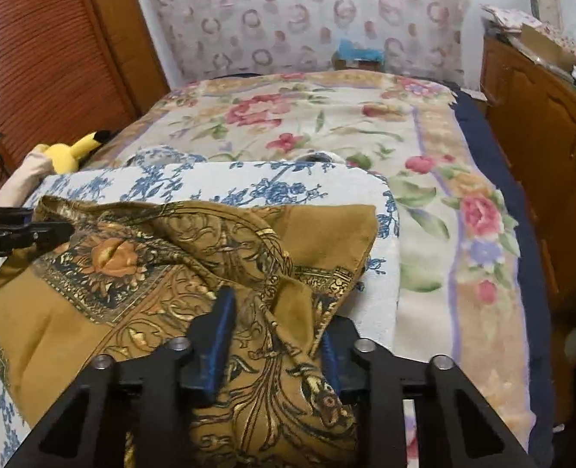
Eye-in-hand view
Compute the depth of the surface at x=51, y=177 in camera coordinates. (Unit: millimetres) Leave out the unit.
316
Where along the depth axis is the surface at x=418, y=150, counting from the camera, in millimetres? Leave out the unit.
631
Please compute the straight-line distance between the surface at x=192, y=335 and the surface at x=155, y=213. (Unit: millimetres) Leave out the unit.
98
From where this photo was taken, how far away is the surface at x=140, y=107, in millimetres? Leave out the unit.
1147
What distance is there between the surface at x=418, y=150 and the surface at x=343, y=84, in millimetres? Leave out the unit.
516
Could you estimate how far the surface at x=155, y=213 is from the camera, in millimetres? Leave out the unit.
150
Determine whether the surface at x=192, y=335 is positioned at a distance of less than 200 mm from the camera.
Yes.
